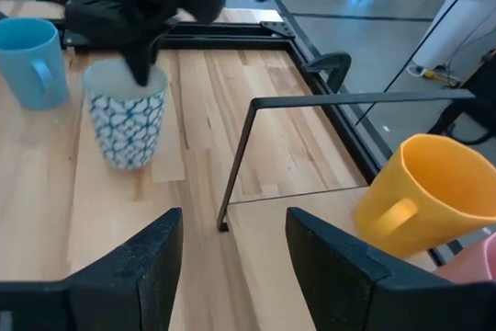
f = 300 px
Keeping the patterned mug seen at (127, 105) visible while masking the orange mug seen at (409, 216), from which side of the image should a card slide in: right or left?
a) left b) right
b
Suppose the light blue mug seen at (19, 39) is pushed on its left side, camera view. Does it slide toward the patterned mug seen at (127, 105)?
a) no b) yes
b
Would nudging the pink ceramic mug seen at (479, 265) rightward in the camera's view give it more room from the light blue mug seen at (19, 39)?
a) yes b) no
a
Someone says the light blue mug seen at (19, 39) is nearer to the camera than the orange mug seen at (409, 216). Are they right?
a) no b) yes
a
